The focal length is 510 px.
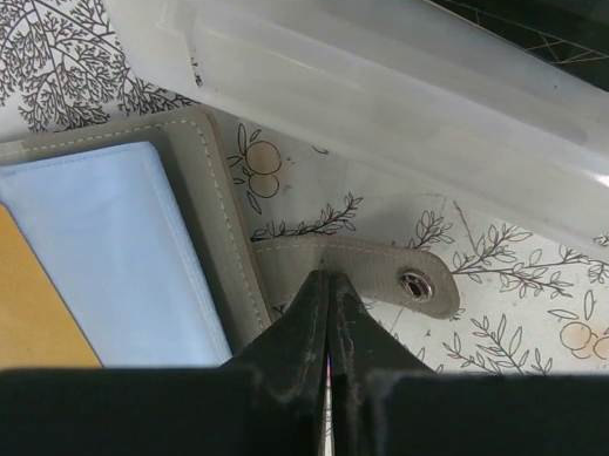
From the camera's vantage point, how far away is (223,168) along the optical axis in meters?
0.143

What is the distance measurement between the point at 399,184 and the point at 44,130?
0.104m

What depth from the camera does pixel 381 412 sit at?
1.28 inches

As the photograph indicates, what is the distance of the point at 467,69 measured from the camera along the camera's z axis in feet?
0.399

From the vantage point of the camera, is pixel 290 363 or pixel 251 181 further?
pixel 251 181

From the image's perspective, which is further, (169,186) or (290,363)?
(169,186)

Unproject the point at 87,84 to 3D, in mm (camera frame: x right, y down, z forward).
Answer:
(-60, -40, 144)

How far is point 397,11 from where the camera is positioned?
120 millimetres

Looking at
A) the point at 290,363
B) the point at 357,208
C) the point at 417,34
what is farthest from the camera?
the point at 357,208

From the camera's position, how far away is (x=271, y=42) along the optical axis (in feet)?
0.287

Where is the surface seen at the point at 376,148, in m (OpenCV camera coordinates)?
(0.014, -0.016, 0.100)

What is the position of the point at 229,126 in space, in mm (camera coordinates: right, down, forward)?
(-20, -28, 141)

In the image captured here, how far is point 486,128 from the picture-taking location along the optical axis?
87 millimetres

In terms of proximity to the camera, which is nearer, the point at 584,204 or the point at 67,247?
the point at 584,204

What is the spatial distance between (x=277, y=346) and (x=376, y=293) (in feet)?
0.210

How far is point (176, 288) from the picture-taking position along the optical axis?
15.4 cm

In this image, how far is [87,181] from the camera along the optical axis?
144 mm

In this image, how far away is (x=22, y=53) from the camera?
0.471ft

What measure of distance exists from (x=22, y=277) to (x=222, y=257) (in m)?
0.060

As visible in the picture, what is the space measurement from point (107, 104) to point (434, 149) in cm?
9.6

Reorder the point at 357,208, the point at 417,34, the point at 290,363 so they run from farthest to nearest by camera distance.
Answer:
the point at 357,208, the point at 417,34, the point at 290,363

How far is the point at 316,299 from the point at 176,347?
0.064m

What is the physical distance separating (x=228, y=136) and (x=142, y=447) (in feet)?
0.387
